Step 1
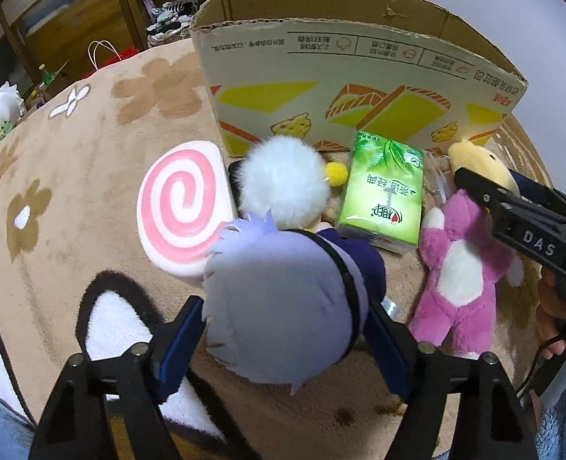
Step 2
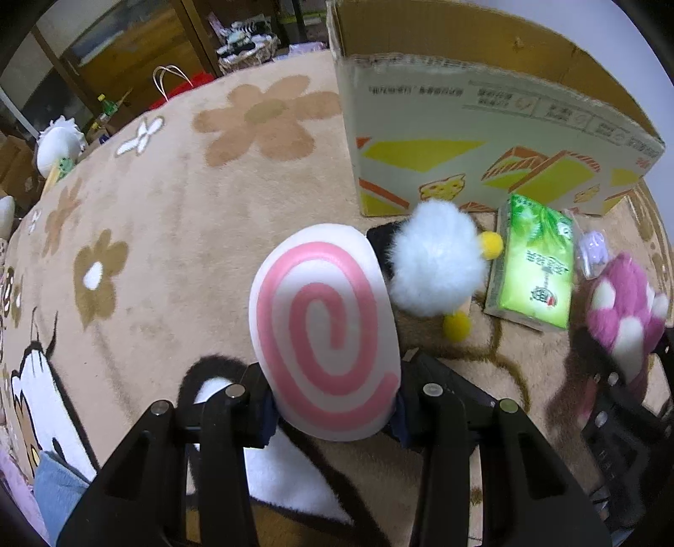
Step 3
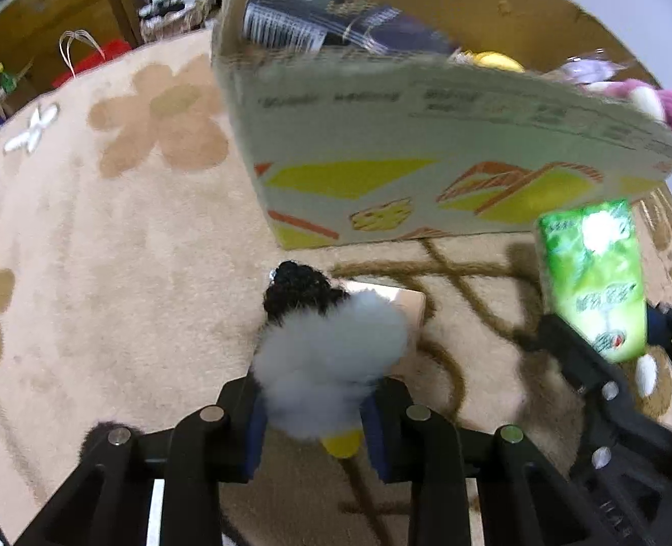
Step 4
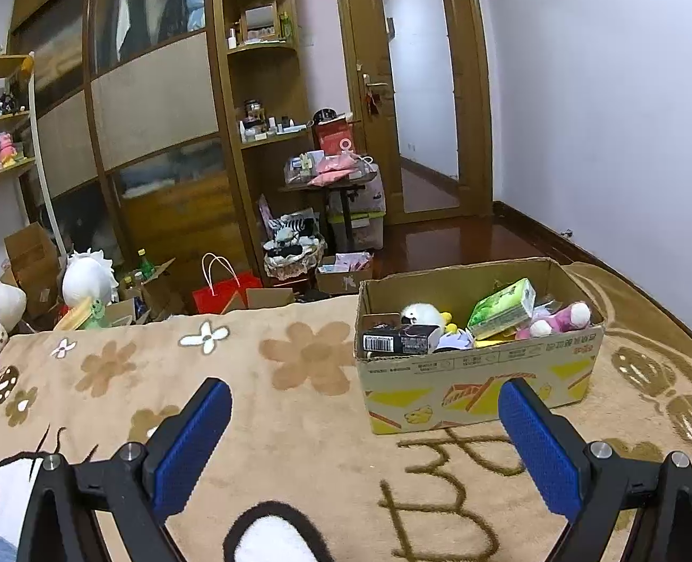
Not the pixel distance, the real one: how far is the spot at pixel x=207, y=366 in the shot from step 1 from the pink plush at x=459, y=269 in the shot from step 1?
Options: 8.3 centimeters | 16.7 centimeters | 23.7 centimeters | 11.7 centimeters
16.7 centimeters
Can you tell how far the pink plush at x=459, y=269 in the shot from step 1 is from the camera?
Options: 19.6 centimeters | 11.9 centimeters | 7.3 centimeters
11.9 centimeters
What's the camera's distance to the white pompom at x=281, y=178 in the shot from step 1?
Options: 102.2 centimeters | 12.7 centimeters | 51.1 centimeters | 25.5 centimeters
12.7 centimeters
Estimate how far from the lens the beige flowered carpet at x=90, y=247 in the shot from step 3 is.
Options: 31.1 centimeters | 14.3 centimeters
14.3 centimeters
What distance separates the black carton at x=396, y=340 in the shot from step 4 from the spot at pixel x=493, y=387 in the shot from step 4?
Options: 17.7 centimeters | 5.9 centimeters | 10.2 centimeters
10.2 centimeters
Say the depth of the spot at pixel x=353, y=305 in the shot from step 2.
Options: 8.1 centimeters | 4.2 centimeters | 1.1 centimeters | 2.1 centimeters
8.1 centimeters
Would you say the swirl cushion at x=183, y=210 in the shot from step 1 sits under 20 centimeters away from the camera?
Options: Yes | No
Yes
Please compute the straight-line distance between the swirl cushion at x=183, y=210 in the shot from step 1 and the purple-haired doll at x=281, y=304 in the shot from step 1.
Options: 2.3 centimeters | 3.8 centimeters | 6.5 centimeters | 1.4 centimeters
6.5 centimeters
